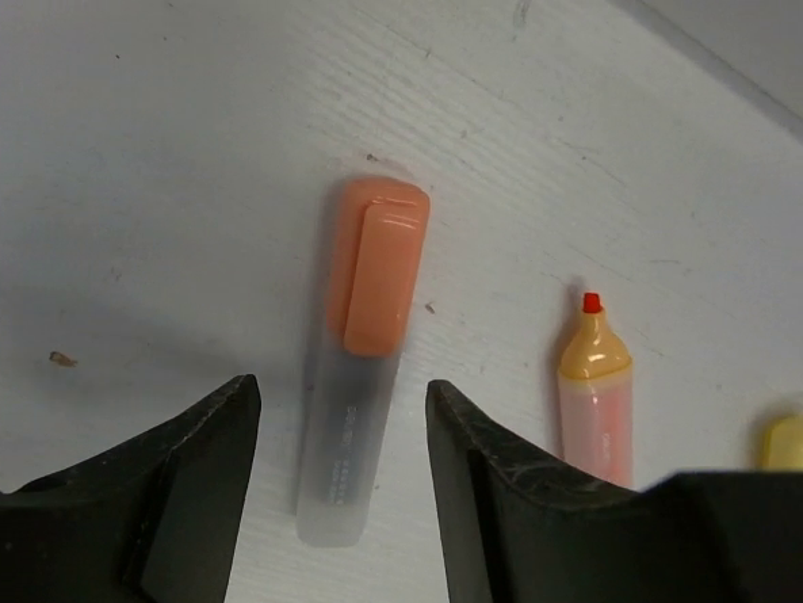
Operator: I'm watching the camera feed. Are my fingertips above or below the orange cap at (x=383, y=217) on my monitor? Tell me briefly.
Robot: In the image, the fingertips are below the orange cap at (x=383, y=217).
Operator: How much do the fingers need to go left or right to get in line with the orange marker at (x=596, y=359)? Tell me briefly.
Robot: About 79mm to the right, I think.
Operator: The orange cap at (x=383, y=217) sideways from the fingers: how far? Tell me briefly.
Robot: Close to 11mm to the right.
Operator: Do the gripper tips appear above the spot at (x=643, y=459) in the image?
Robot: Yes.
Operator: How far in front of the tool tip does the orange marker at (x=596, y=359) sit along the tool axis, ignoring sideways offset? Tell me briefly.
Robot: That'd be 16mm.
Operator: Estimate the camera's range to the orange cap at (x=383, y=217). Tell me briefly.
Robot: The camera is 131mm from the orange cap at (x=383, y=217).
